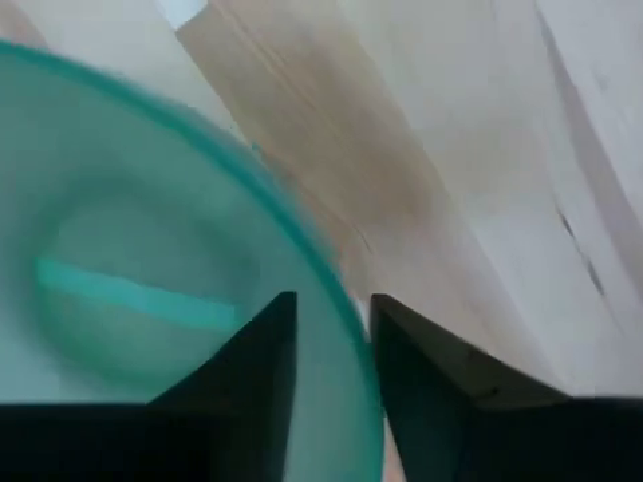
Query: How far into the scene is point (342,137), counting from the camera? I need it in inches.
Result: 5.4 in
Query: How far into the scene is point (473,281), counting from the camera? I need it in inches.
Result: 6.0 in
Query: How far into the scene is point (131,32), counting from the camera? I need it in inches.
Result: 5.0 in
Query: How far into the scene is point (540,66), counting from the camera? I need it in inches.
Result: 5.0 in
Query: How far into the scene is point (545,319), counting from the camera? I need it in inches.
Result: 6.2 in
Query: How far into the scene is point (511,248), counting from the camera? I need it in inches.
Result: 5.8 in
